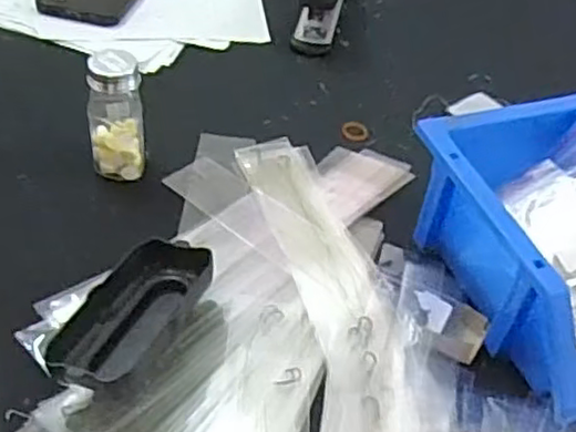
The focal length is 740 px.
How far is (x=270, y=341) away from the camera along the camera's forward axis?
15.85 inches

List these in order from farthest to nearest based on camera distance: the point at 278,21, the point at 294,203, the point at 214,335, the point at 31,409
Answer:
the point at 278,21 > the point at 294,203 > the point at 214,335 > the point at 31,409

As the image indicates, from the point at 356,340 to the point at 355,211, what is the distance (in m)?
0.108

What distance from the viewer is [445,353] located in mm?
411

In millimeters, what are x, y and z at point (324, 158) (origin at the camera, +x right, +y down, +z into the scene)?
(25, -39, 533)

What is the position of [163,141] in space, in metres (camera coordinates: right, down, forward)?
(-0.091, -0.053, 0.535)

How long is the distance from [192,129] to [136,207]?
0.092 metres

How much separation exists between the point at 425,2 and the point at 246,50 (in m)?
0.216

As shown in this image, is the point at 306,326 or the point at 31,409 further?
the point at 306,326

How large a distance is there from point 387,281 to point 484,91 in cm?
24.4

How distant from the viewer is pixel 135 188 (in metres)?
0.496

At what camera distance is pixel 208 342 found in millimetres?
396

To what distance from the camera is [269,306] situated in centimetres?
41.6

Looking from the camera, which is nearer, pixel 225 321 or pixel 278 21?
pixel 225 321

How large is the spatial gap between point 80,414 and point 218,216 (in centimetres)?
16.6

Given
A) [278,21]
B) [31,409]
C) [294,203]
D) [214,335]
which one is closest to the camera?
[31,409]

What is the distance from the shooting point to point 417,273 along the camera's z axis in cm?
44.7

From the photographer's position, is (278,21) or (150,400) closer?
(150,400)

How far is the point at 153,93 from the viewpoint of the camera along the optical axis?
57.7cm

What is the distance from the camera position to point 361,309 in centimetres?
42.1

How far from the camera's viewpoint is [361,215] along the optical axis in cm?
48.9

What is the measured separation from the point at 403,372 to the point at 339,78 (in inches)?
11.72

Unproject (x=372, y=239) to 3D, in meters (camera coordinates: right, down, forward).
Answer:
(0.053, 0.016, 0.474)
